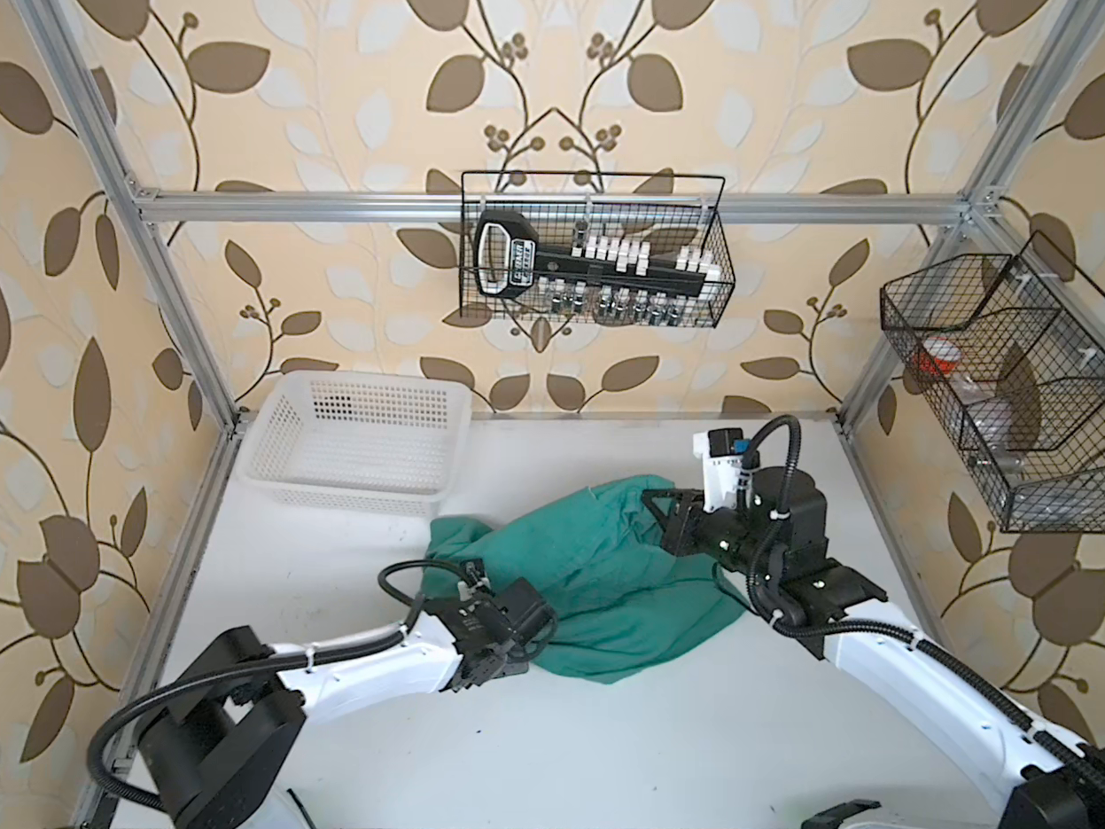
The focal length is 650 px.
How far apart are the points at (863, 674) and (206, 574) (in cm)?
91.5
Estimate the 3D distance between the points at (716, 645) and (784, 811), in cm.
22.1
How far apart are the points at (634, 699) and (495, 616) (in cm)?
32.9
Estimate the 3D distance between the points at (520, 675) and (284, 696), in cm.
38.8
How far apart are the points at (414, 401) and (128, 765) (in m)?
0.69
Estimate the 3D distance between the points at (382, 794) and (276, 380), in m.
0.71
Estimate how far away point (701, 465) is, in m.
0.72
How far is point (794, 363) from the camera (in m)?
1.17
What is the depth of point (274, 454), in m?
1.10
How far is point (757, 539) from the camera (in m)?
0.64
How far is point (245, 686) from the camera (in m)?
0.49
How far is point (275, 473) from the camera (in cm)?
110.1
